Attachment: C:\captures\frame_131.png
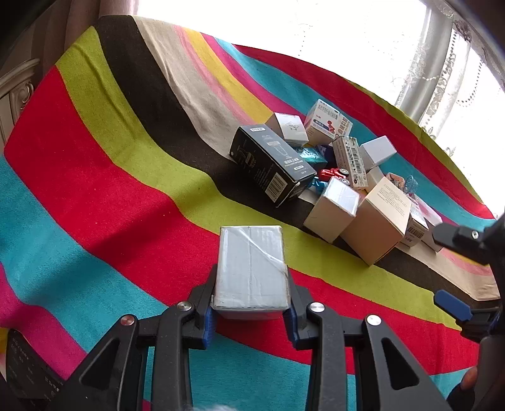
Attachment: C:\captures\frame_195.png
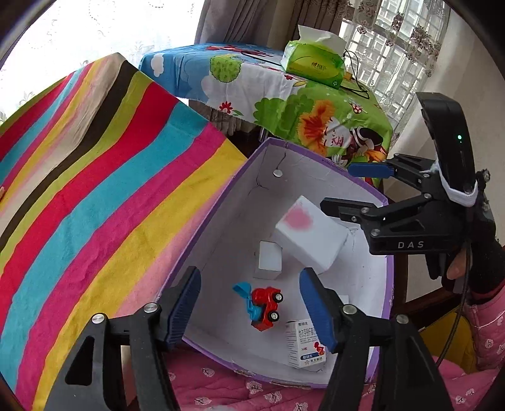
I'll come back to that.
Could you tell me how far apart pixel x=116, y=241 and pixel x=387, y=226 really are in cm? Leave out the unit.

25.3

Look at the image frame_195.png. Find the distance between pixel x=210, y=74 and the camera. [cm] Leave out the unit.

35.1

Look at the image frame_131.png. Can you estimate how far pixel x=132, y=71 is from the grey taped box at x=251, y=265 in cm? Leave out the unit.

18.4

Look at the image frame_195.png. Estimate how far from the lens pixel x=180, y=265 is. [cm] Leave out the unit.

17.1

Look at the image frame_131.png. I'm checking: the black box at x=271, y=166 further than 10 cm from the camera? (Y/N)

Y

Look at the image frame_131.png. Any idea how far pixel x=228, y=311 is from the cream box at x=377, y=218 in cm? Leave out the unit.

14.0

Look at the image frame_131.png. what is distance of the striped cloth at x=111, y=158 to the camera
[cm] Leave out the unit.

12.2

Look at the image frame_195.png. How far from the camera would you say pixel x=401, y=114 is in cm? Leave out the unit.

113.4

